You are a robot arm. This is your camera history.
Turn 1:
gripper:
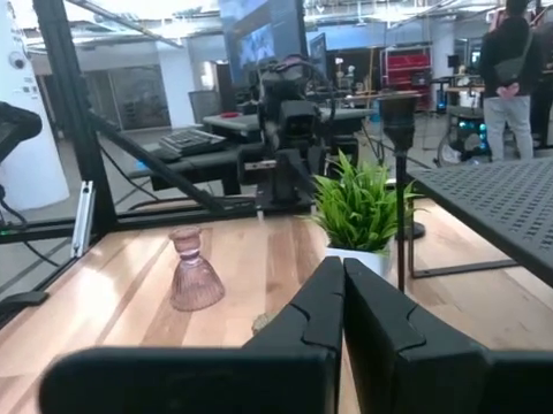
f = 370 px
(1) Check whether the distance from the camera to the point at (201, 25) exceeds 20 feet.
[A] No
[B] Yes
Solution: [A]
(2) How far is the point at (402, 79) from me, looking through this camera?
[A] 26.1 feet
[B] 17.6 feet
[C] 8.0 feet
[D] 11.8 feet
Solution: [D]
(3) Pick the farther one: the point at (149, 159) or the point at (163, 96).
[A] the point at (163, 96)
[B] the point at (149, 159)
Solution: [A]
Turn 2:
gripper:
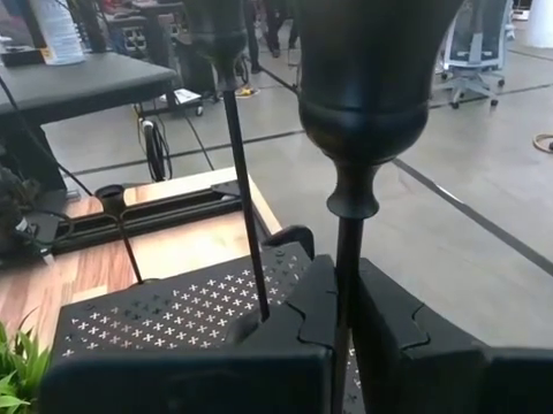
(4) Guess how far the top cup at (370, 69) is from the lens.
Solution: 0.2 feet.
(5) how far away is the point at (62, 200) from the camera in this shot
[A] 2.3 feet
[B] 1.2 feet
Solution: [A]
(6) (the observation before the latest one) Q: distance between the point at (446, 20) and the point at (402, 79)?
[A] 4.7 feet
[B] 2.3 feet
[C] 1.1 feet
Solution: [B]
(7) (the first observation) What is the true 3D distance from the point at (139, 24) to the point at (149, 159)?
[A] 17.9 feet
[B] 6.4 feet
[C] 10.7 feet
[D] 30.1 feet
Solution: [C]
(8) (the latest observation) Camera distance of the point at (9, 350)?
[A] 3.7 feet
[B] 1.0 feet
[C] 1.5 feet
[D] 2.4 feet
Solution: [B]
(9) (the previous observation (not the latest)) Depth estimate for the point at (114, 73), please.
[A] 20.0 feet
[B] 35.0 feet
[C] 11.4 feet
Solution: [C]
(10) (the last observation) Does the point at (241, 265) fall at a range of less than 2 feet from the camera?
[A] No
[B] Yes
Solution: [B]
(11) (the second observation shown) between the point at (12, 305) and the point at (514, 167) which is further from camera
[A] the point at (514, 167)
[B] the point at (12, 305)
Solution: [A]
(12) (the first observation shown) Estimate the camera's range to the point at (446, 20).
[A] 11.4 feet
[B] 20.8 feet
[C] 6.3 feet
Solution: [A]
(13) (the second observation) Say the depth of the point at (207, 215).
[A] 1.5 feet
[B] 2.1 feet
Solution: [B]
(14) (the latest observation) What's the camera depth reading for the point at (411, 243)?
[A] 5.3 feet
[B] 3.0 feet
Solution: [A]
